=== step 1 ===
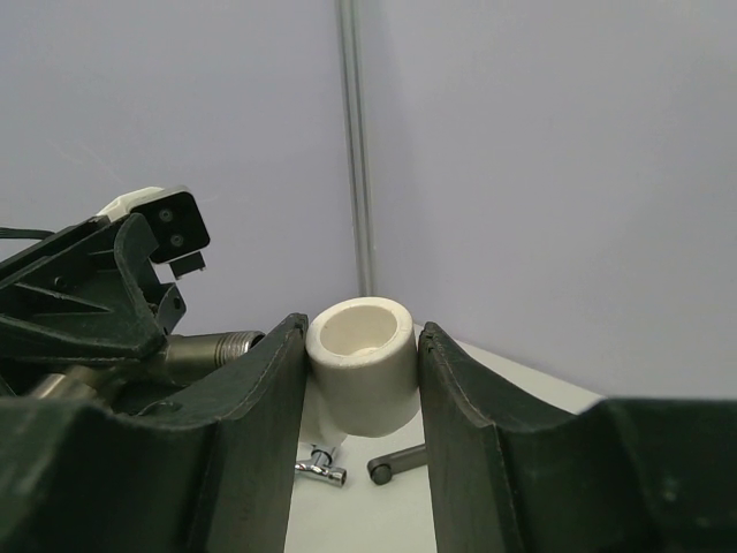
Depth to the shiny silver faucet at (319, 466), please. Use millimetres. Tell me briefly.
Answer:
Looks like 529 millimetres.
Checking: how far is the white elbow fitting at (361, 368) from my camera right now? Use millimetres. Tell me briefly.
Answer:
Close to 121 millimetres.
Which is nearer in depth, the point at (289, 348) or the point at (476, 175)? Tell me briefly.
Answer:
Going with the point at (289, 348).
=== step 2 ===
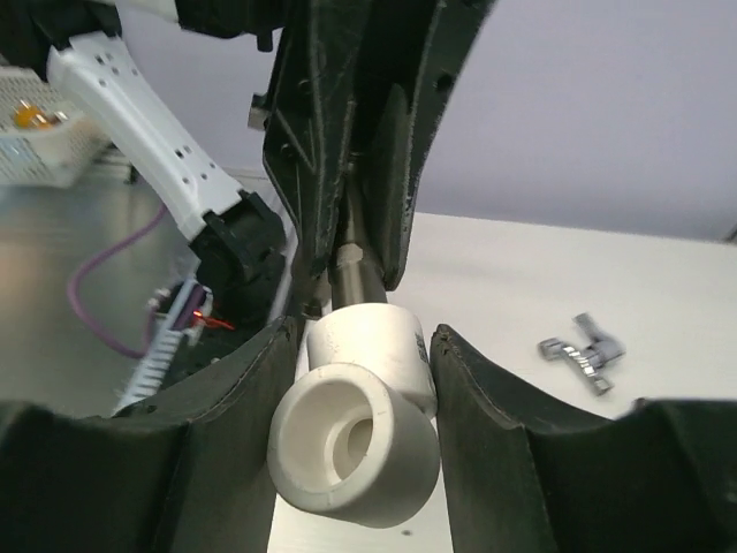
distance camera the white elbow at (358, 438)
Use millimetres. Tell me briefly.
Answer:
Close to 112 millimetres.
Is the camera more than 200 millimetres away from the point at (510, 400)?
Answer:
No.
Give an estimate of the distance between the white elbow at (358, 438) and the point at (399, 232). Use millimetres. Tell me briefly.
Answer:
Close to 79 millimetres.
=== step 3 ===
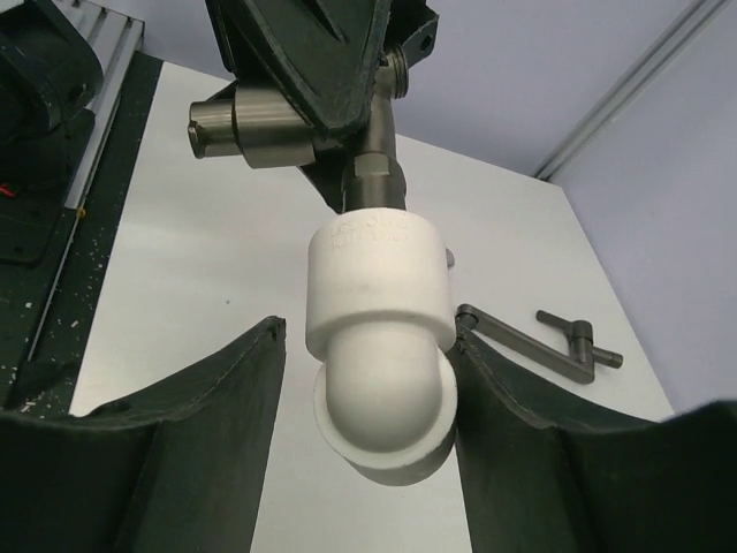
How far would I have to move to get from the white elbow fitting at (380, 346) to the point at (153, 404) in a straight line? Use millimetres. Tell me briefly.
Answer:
About 44 millimetres apart.
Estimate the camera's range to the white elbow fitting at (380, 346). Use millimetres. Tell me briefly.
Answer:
Roughly 96 millimetres from the viewpoint.
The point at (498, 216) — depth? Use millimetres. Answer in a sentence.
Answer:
It's roughly 693 millimetres from the lens.
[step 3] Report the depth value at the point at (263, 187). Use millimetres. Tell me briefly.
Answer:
Estimated at 518 millimetres.
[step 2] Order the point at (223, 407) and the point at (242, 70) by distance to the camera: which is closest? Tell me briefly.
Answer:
The point at (223, 407).
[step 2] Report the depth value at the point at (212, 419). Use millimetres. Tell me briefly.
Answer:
Close to 69 millimetres.
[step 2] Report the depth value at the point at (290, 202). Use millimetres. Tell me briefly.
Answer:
Maybe 187 millimetres.
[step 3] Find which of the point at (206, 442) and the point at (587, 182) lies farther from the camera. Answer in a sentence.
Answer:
The farther one is the point at (587, 182).
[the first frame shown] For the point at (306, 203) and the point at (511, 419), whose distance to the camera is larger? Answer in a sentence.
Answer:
That's the point at (306, 203).
